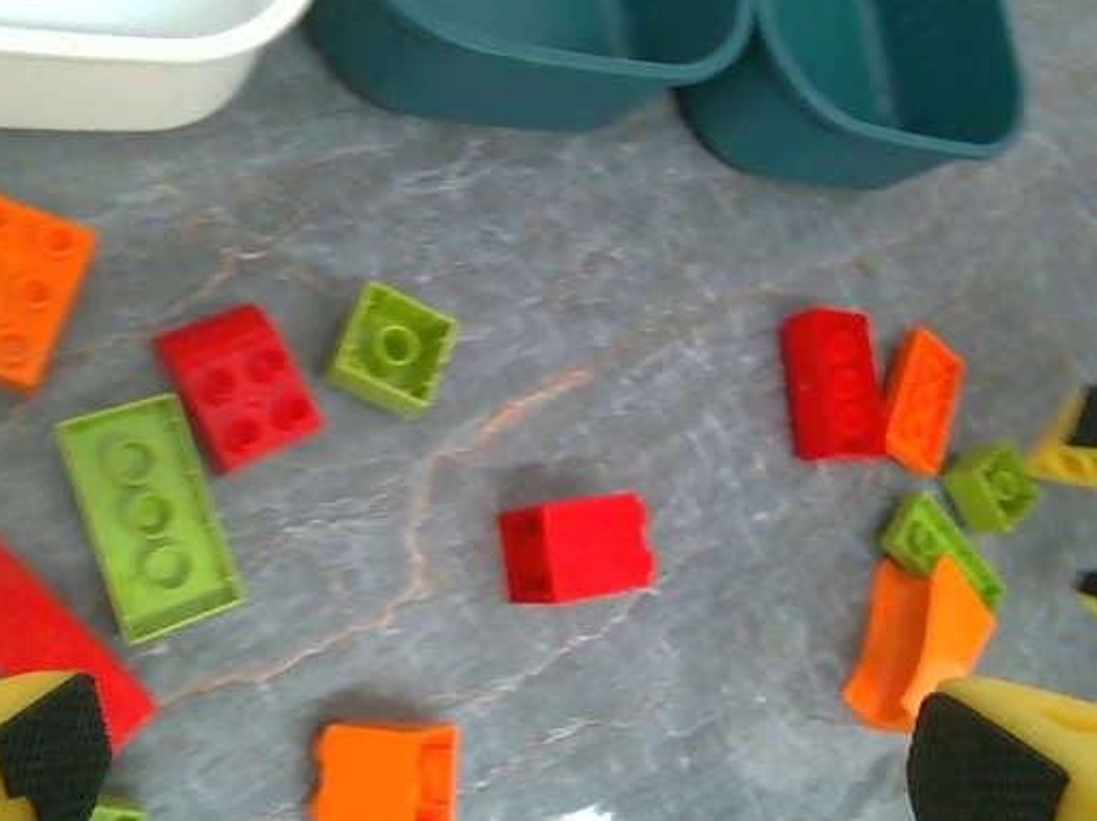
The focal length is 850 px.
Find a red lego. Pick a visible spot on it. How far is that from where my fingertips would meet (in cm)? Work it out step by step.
Where the fingertips would meet: at (507, 714), depth ~ 9.4 cm
Red lego: at (566, 549), depth ~ 26.8 cm
Forward = object depth - fingertip depth = 26.8 - 9.4 = 17.4 cm
Right of the fingertips ~ 2.1 cm
Down from the fingertips ~ 1.2 cm
Distance = sqrt(forward**2 + right**2 + down**2) = sqrt(17.4**2 + 2.1**2 + 1.2**2) = 17.6 cm
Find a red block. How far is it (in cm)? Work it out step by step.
Pixel: (246, 398)
Opposite edges: (207, 320), (272, 450)
Size in pixels = sqrt((272 - 207)**2 + (450 - 320)**2) = 145 px
Actual size ~ 4.4 cm
Distance from the camera = focal length * actual size / size in pixels = 850 * 4.4 / 145 = 25.8 cm
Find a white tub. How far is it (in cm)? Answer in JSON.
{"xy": [80, 7], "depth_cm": 26.5}
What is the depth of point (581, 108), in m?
0.31
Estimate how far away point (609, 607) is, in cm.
30.6
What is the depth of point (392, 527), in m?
0.28
